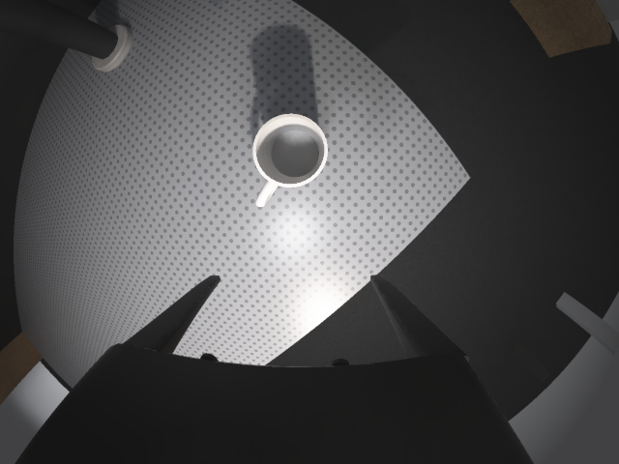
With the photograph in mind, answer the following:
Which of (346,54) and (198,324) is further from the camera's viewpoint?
(198,324)

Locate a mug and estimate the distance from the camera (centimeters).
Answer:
[288,153], 30.0 centimeters

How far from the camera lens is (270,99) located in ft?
0.926

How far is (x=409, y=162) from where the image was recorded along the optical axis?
0.308 meters

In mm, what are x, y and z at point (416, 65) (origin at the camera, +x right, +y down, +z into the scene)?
(466, -727, 803)

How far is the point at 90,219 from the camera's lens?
0.324 meters

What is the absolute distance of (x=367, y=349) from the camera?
4.010ft

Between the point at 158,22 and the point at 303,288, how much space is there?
0.507m

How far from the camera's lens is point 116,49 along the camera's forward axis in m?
0.221

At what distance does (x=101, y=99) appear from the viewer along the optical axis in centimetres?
26.2

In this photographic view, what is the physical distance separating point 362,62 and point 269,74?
0.127m

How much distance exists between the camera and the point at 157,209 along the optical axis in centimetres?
32.3

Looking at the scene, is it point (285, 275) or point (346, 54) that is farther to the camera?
point (285, 275)

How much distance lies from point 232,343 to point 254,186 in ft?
0.945

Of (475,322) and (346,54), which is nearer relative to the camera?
(346,54)

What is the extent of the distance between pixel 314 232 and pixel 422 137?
0.206 m

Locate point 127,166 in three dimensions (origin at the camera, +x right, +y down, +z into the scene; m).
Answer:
(-0.293, -0.105, 0.301)

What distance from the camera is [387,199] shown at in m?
0.324
